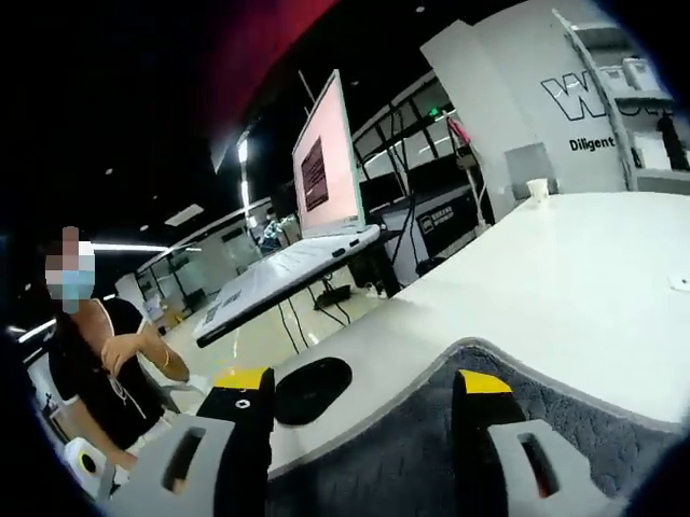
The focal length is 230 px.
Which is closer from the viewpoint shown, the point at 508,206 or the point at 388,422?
the point at 388,422

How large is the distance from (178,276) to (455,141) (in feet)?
20.43

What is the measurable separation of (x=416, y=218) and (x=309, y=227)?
1546mm

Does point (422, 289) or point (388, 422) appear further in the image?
point (422, 289)

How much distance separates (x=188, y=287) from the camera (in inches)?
179.54

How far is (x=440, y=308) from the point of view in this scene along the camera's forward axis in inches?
11.59

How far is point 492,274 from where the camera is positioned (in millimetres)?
314

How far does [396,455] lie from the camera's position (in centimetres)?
12.2

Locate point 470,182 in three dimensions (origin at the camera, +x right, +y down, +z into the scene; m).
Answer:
(1.195, -0.915, 2.075)

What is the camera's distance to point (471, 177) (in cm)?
204.9

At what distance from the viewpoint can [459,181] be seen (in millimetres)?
2330

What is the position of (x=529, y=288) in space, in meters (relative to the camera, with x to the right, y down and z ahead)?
(0.225, 0.025, 0.235)

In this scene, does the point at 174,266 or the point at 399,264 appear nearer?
the point at 399,264

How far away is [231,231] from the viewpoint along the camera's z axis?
4.99 metres

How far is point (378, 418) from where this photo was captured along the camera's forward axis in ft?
0.48

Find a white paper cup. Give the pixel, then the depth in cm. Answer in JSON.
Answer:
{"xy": [537, 190], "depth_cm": 48.3}

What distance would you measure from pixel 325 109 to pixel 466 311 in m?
0.35

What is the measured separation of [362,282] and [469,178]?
1.65m
